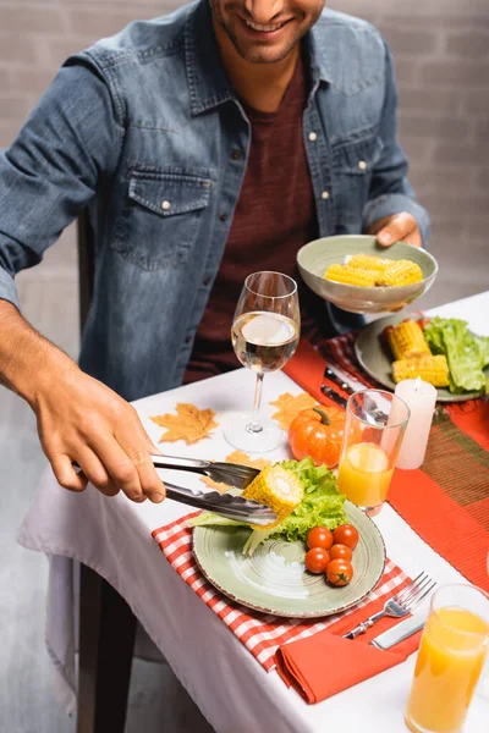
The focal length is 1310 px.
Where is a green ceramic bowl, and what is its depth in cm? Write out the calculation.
Position in the image: (353, 292)
Endpoints: (297, 264), (432, 282)
Span in the image = √((432 - 297)² + (282 - 264)²) = 136 px
Real span ≈ 19.9 cm
Depth = focal length · real span / span in the image = 1310 · 19.9 / 136 = 191.7 cm
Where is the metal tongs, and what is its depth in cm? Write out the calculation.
Position in the image: (215, 497)
Endpoints: (73, 461), (274, 512)
Span in the image = √((274 - 73)² + (512 - 461)²) = 207 px
Real span ≈ 23.7 cm
Depth = focal length · real span / span in the image = 1310 · 23.7 / 207 = 150.0 cm
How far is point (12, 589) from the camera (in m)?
2.506
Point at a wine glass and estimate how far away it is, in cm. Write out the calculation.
Position in the image: (263, 350)
Endpoints: (251, 452), (273, 273)
Span in the image = √((273 - 251)² + (452 - 273)²) = 180 px
Real span ≈ 23.9 cm
Depth = focal length · real span / span in the image = 1310 · 23.9 / 180 = 173.9 cm
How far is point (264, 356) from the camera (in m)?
1.702
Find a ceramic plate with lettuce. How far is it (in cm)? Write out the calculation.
Position in the image: (284, 554)
Endpoints: (198, 563), (382, 541)
Span in the image = √((382 - 198)² + (563 - 541)²) = 185 px
Real span ≈ 21.5 cm
Depth = focal length · real span / span in the image = 1310 · 21.5 / 185 = 152.2 cm
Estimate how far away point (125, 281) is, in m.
2.105
